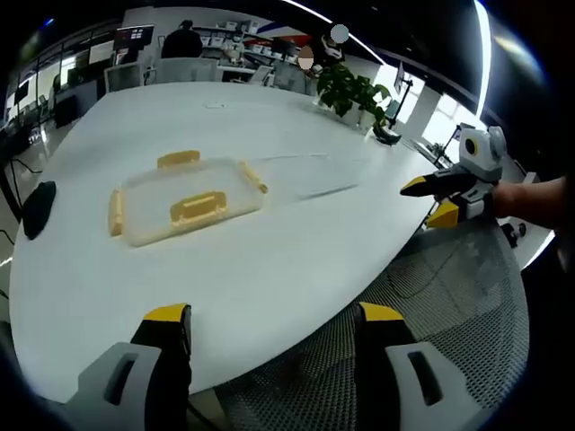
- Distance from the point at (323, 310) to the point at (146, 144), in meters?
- About 0.378 meters apart.
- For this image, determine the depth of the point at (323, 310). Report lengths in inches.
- Roughly 6.5 inches.
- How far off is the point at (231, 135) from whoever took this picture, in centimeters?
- Around 36.0 centimeters.
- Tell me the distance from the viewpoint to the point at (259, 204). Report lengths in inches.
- Roughly 9.4 inches.
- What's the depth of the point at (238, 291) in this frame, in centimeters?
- 15.6 centimeters, roughly.
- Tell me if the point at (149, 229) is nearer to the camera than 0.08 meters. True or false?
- false
